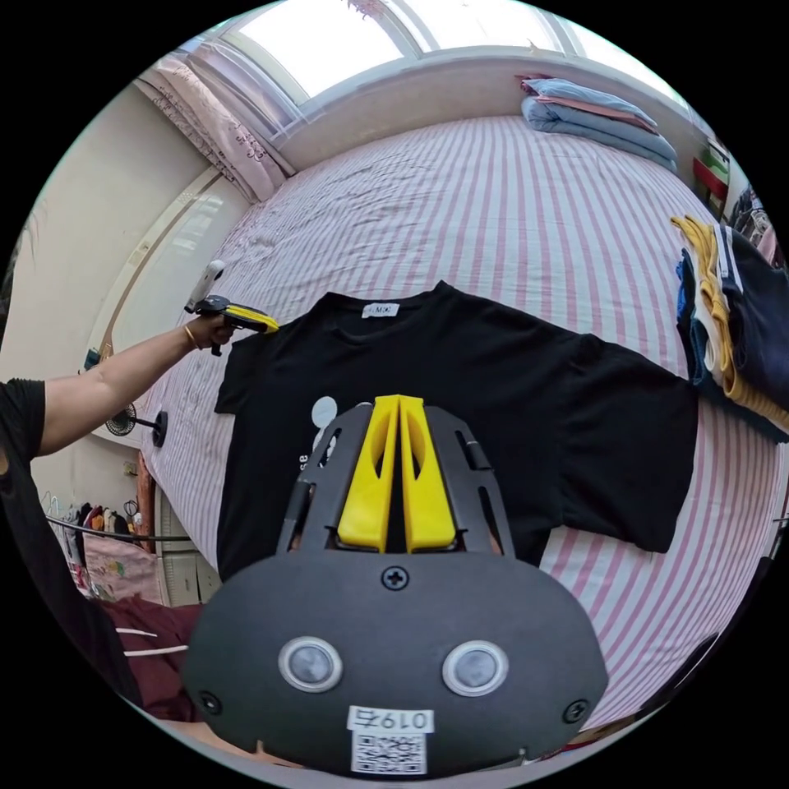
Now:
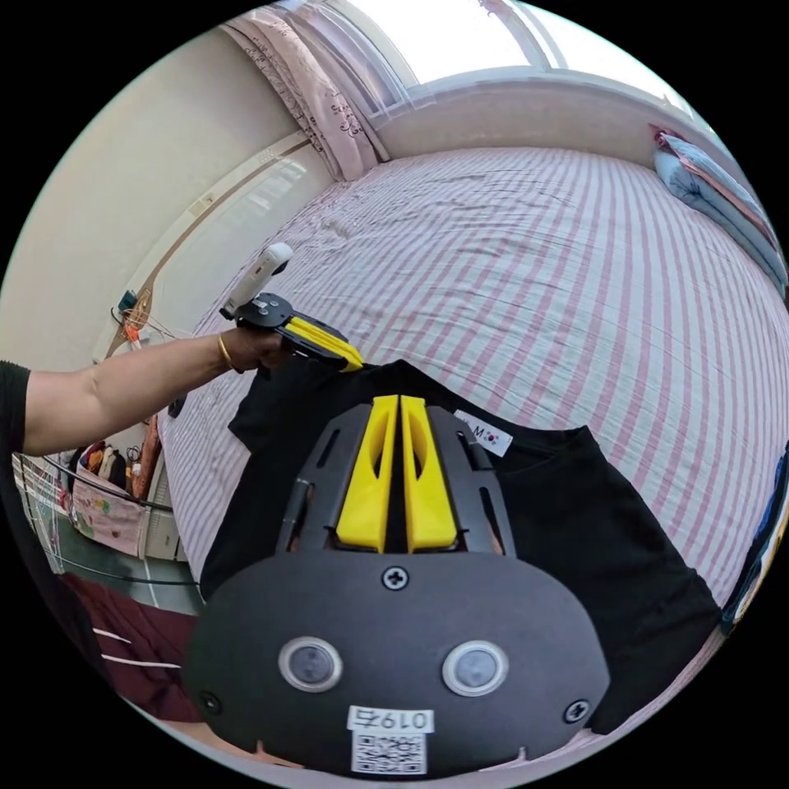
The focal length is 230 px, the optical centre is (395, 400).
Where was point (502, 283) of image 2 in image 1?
[383, 234]
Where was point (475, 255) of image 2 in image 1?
[365, 224]
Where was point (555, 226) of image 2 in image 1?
[419, 187]
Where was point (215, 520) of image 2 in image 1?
[218, 490]
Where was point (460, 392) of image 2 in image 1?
[365, 298]
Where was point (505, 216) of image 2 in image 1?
[385, 192]
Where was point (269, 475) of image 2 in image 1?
[255, 414]
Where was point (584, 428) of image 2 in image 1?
[441, 281]
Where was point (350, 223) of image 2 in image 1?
[273, 234]
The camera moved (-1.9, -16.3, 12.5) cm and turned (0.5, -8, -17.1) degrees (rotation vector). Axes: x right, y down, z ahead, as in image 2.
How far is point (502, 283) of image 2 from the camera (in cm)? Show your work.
Same point in image 1: (383, 234)
Lens distortion: too large to triangulate
Estimated depth ≈ 28.7 cm
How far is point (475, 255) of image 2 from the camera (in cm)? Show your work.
Same point in image 1: (365, 224)
Lens distortion: too large to triangulate
Estimated depth ≈ 33.4 cm
